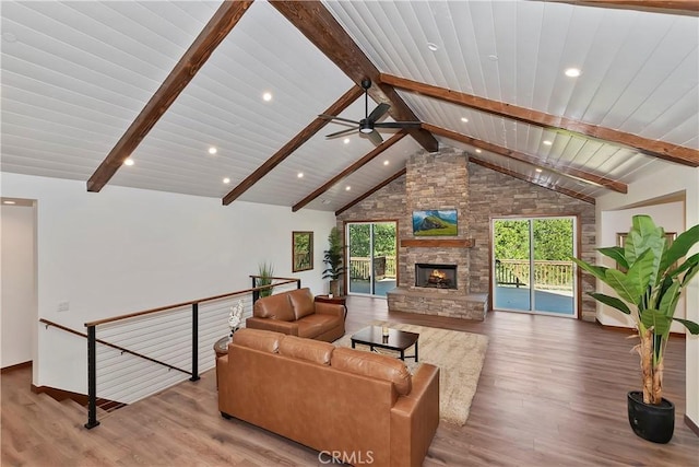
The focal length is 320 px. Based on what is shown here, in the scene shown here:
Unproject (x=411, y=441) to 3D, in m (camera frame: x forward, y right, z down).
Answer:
(2.26, 0.44, 1.49)

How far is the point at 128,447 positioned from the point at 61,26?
3708 mm

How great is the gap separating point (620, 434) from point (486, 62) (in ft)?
12.1

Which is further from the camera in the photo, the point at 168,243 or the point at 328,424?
the point at 168,243

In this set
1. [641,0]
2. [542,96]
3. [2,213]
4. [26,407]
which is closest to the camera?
[641,0]

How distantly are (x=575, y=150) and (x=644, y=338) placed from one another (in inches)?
98.9

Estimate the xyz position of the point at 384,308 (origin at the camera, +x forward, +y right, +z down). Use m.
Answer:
(8.39, 0.94, 2.01)

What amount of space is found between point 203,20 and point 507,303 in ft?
27.6

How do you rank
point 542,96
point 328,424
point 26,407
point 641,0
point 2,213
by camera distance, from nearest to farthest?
point 641,0 < point 328,424 < point 542,96 < point 26,407 < point 2,213

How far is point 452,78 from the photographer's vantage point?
3418mm

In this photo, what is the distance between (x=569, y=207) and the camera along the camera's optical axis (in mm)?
7352

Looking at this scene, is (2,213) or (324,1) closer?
(324,1)

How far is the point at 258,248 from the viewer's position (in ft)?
25.8

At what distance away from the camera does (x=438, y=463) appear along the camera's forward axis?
8.64 ft

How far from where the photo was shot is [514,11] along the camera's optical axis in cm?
204

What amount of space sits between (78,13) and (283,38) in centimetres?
181

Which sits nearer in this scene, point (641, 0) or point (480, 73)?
point (641, 0)

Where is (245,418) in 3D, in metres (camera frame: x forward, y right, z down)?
(3.07, -1.02, 1.80)

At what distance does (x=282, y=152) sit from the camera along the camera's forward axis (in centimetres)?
595

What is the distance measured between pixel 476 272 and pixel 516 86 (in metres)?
6.07

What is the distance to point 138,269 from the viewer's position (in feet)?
17.6

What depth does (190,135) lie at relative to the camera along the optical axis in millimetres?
4621

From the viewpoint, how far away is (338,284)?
1046cm
